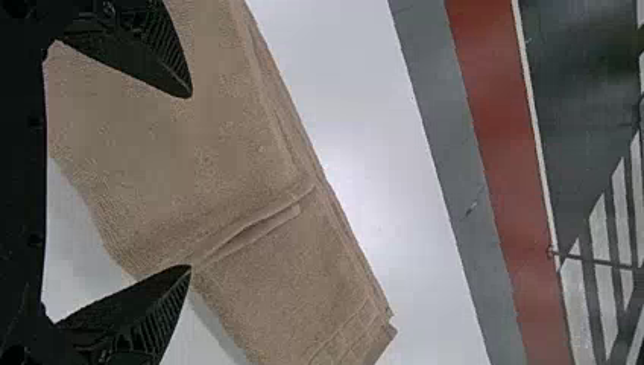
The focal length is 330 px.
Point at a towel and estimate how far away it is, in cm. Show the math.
Position in the image: (195, 174)
Endpoints: (109, 253), (315, 156)
Size in the image = sqrt((315 - 109)**2 + (253 - 156)**2) = 228 px
Real size ~ 20.1 cm
Depth = focal length * real size / size in the image = 330 * 20.1 / 228 = 29.1 cm
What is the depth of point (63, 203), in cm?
22.7
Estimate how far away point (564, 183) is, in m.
3.053
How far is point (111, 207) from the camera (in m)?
0.238
